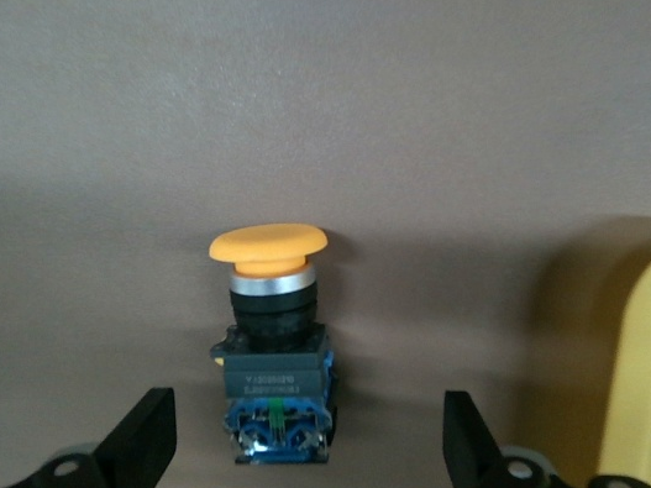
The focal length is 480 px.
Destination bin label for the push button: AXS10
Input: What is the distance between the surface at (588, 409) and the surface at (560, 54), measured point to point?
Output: Approx. 13 centimetres.
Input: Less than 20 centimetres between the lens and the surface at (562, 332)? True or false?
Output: True.
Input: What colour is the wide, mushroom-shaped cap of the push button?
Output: The cap is yellow-orange.
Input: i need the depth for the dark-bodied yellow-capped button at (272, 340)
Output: Approx. 16 centimetres.
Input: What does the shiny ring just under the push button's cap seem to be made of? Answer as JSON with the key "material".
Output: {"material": "metal"}
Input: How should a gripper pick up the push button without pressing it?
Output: Grip it gently by the sides of its body and avoid pushing down on the cap.
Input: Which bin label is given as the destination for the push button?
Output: The destination bin label is AXS10.
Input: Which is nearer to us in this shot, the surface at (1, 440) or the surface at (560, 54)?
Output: The surface at (560, 54).
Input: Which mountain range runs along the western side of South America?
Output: The Andes run along the western side of South America.
